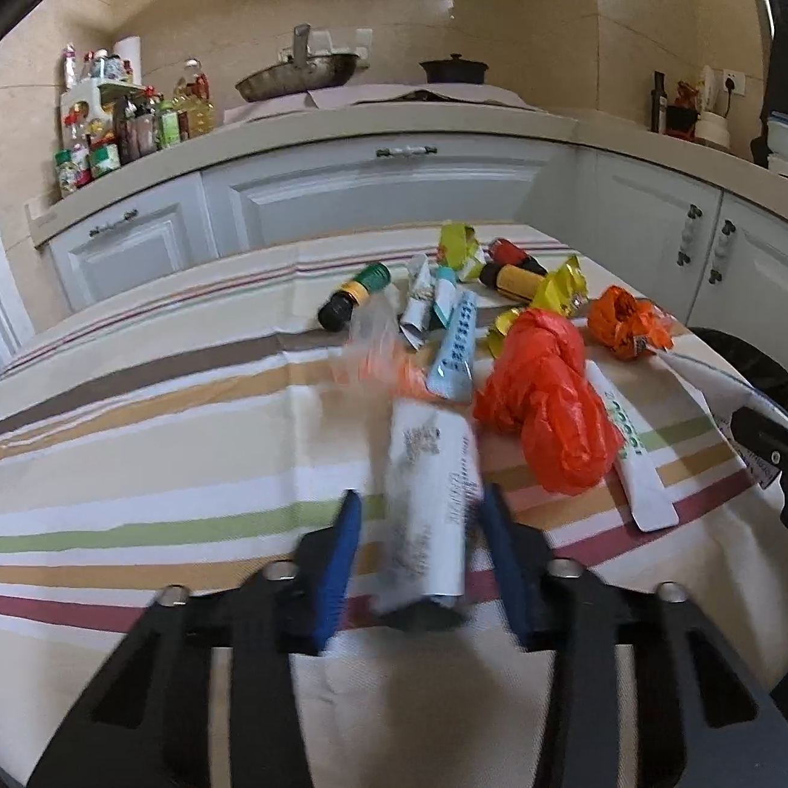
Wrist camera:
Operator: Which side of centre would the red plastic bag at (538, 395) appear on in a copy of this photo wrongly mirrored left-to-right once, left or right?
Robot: Left
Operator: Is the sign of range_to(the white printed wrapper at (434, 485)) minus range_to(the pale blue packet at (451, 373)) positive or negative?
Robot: Negative
